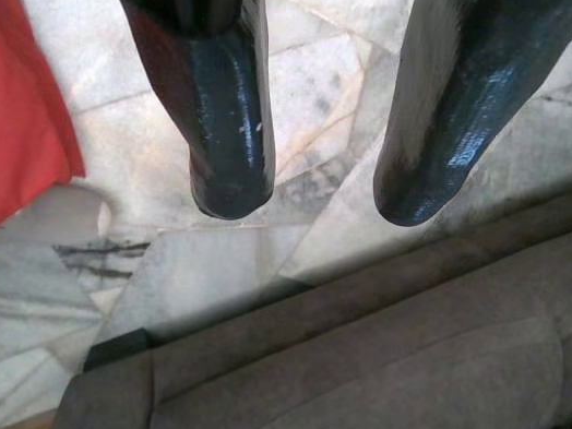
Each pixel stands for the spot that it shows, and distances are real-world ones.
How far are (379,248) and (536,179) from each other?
436 millimetres

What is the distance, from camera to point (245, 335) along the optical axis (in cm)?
85.5

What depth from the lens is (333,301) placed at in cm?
87.5

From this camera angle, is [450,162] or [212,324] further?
[212,324]

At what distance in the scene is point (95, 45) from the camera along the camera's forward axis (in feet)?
2.047

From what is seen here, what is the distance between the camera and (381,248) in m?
1.035

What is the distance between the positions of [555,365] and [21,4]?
1.002 m

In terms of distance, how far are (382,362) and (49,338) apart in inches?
26.78

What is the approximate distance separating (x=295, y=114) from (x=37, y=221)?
0.476 m

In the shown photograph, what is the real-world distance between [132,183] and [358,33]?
18.64 inches

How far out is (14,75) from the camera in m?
0.540

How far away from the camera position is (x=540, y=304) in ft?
2.484

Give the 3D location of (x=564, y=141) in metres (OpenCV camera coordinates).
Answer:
(0.670, -0.176, 1.017)

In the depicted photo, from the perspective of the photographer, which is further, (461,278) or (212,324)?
(212,324)

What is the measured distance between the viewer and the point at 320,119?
31.60 inches

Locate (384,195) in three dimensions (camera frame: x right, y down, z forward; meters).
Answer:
(0.021, -0.004, 0.093)

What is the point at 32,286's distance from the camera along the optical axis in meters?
0.822

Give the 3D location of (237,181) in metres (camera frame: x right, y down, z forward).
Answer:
(-0.009, -0.006, 0.079)

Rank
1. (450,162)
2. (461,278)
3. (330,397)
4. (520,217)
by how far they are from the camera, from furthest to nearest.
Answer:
(520,217) → (461,278) → (330,397) → (450,162)

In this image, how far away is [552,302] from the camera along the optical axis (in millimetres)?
757

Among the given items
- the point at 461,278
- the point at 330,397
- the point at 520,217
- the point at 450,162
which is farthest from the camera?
the point at 520,217

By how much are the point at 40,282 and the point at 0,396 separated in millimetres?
334

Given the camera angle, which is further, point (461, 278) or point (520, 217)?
point (520, 217)
